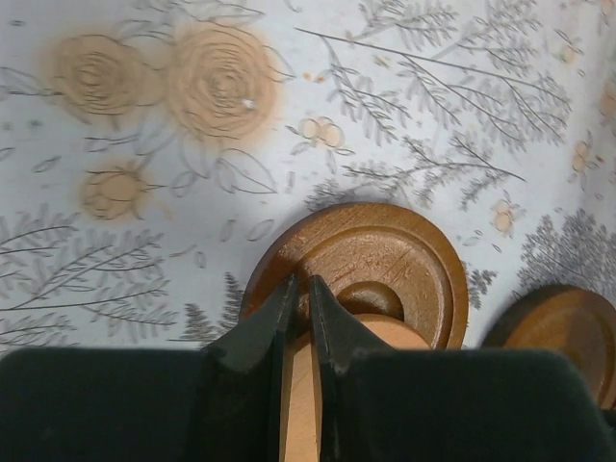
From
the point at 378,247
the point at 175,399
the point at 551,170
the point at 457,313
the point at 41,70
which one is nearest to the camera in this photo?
the point at 175,399

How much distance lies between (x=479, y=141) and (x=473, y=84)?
0.027 metres

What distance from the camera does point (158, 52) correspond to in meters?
0.130

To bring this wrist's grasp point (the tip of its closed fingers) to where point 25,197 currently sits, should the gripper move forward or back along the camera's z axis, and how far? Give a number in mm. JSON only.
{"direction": "back", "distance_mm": 26}

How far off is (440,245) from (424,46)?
0.089 m

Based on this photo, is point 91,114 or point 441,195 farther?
point 441,195

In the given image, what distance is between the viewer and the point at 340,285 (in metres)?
0.156

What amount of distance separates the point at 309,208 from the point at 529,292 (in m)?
0.141

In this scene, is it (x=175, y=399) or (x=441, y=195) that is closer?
(x=175, y=399)

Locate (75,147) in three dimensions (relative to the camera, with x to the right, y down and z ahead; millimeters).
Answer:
(-80, -30, 126)

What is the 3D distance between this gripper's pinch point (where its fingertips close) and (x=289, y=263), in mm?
9

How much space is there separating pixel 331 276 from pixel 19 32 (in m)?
0.134

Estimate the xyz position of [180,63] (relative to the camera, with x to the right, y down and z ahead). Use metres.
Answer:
(-0.047, -0.062, 0.133)

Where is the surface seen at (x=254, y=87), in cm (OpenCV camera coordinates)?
(-2.1, -5.7, 14.3)

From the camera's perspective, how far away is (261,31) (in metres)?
0.141

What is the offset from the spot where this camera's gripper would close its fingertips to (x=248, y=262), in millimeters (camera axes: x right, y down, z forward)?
(-21, -8, 3)

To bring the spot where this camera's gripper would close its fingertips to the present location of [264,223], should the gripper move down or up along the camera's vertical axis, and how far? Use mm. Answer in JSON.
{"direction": "up", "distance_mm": 24}

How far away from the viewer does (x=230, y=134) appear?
5.62 inches

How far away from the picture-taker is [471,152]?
0.596ft

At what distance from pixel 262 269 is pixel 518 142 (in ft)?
0.481

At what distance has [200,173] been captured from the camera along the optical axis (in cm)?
14.1

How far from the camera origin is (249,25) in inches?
5.48

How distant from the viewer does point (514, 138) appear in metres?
0.189

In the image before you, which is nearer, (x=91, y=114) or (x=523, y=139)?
(x=91, y=114)

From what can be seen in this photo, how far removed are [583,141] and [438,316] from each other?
133 mm

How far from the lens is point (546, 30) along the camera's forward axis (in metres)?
0.186

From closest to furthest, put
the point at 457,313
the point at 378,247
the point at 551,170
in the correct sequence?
the point at 378,247, the point at 457,313, the point at 551,170
